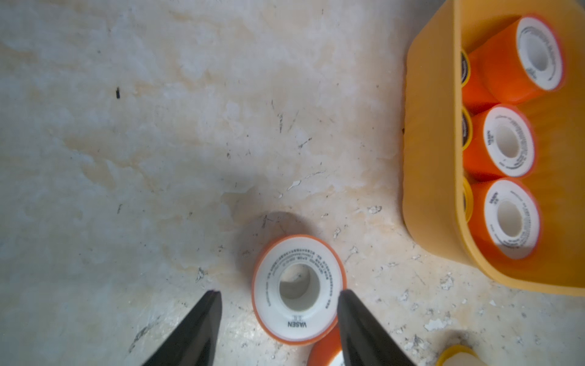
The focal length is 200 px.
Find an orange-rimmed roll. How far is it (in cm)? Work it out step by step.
Location: (500, 151)
Opposite edges: (494, 106), (501, 176)
Size in pixels = sqrt((501 - 494)**2 + (176 - 106)**2) = 70 px
True size ~ 6.5 cm
Depth = focal length * true size / size in pixels = 200 * 6.5 / 70 = 18.6 cm
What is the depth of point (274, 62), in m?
0.197
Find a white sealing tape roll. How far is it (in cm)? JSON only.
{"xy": [299, 281], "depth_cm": 17.3}
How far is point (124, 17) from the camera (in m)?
0.177
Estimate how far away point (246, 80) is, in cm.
18.9
